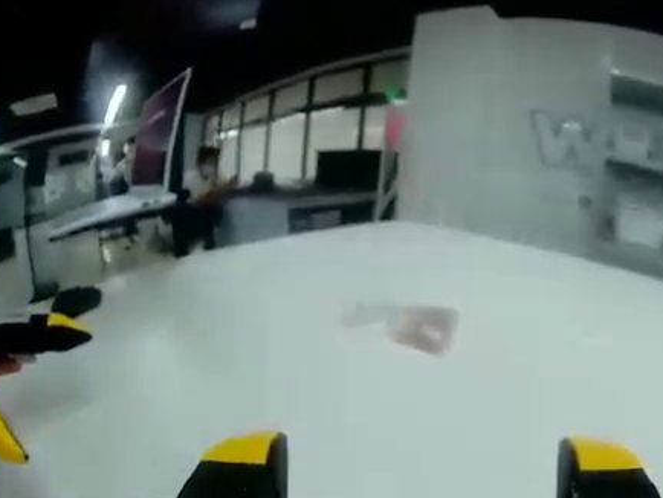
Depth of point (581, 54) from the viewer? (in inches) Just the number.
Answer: 63.4
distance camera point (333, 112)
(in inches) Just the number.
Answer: 158.5
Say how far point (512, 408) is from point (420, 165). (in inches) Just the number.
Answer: 108.4
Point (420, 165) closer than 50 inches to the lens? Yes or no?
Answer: no
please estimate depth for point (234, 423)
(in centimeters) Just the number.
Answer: 21.6
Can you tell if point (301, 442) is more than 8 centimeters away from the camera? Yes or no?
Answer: yes
